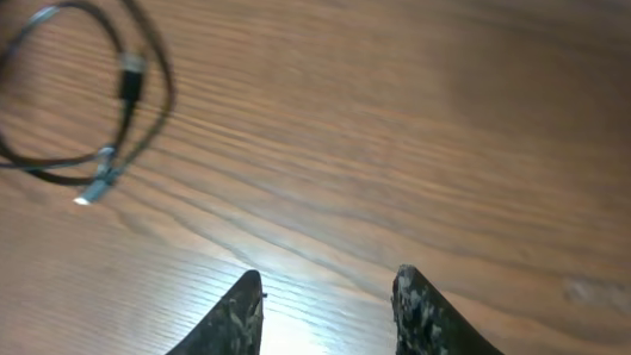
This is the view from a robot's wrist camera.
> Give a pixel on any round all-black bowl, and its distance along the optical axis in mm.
I don't see the round all-black bowl anywhere in the frame.
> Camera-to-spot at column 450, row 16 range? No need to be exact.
About 250 mm
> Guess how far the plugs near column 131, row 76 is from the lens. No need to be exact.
About 286 mm
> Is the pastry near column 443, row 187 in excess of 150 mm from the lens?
I can't find the pastry in this picture.
